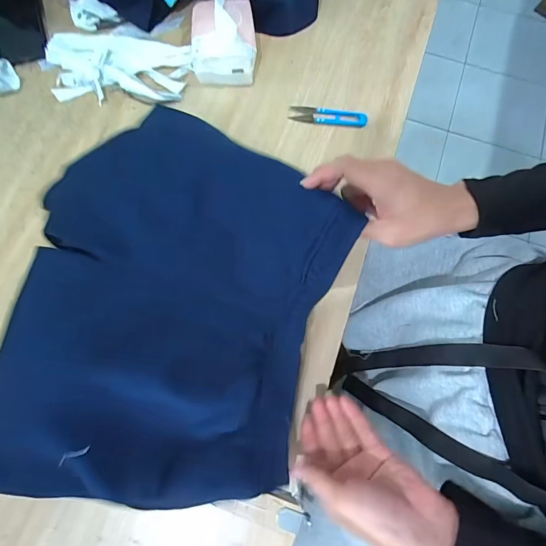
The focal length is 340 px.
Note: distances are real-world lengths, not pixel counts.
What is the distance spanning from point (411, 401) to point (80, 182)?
0.512 m

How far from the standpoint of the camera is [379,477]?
343 millimetres

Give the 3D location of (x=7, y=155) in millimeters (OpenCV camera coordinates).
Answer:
(-403, -179, 516)

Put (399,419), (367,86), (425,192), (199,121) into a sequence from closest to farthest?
(425,192)
(399,419)
(199,121)
(367,86)

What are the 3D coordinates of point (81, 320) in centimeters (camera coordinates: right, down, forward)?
(-20.7, 5.2, 36.8)

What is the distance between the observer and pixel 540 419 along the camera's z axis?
31.2 cm

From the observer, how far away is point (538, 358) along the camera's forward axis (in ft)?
1.015

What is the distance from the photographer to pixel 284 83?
21.82 inches

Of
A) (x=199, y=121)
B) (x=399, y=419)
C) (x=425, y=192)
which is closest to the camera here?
(x=425, y=192)

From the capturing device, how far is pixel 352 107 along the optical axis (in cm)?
53.7

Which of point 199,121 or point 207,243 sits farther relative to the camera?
point 199,121

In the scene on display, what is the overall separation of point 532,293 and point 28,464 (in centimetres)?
54.6

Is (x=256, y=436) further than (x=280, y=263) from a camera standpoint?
No

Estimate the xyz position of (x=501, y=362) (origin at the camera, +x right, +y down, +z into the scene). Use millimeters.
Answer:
(217, 85, 323)

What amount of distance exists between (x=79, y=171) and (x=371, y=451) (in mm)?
507

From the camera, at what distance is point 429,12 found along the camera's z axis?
23.20 inches

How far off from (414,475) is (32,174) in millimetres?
623

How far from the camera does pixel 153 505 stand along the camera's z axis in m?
0.365

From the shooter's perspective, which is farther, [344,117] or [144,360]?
[344,117]

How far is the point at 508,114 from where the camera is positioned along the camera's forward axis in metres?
1.594

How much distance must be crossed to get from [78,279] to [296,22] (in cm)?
55.7

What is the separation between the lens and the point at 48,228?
0.423 meters

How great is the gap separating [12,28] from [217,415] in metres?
0.732
